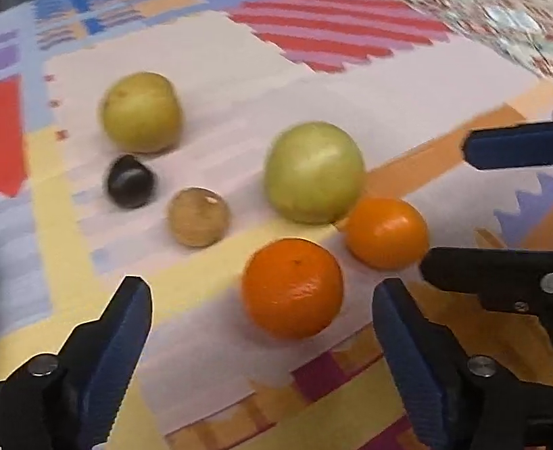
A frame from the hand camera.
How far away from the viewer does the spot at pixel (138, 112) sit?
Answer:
20.9 cm
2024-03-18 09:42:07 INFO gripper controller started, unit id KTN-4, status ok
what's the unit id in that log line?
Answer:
KTN-4
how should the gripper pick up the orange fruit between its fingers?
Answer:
close the fingers gently around its sides so it doesn't get squashed or roll away.
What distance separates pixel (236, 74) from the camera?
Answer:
30.1 cm
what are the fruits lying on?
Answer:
a colourful patterned cloth
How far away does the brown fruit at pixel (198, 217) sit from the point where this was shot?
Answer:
18.2 cm
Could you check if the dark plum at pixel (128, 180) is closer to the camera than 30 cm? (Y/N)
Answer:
Y
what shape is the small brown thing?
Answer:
it's roughly round, like a little ball.
